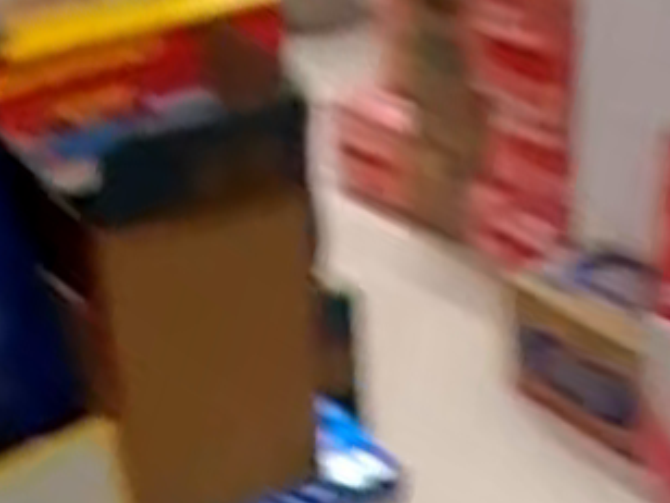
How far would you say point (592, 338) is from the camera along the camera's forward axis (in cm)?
226.9

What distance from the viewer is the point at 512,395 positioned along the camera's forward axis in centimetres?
241.0

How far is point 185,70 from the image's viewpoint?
4.652ft

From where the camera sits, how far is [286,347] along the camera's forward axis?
4.591 feet

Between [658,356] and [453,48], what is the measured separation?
24.85 inches

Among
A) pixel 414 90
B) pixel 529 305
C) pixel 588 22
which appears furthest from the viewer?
pixel 414 90

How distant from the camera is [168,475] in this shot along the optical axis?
4.473 ft

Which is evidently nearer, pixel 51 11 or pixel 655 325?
pixel 51 11

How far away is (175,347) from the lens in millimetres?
1320

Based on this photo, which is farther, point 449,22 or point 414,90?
point 414,90

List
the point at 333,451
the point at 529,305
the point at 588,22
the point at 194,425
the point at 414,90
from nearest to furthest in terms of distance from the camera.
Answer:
the point at 194,425, the point at 333,451, the point at 588,22, the point at 529,305, the point at 414,90

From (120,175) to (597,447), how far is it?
1226 millimetres

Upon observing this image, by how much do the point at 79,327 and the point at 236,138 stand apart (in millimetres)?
248

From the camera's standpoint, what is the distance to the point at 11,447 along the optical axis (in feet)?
4.253

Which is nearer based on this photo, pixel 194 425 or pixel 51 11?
pixel 194 425

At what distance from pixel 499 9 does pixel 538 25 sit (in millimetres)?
106

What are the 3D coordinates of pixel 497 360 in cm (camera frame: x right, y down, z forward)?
(24.4, 16.4, 241.6)

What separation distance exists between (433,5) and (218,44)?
1108 millimetres

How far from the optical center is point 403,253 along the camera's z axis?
254.7 cm

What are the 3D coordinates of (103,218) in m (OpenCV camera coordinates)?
(-0.180, -0.025, 1.264)

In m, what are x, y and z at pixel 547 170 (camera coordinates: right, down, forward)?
(0.325, -0.123, 2.455)

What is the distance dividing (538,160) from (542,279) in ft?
0.643

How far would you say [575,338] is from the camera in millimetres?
2298
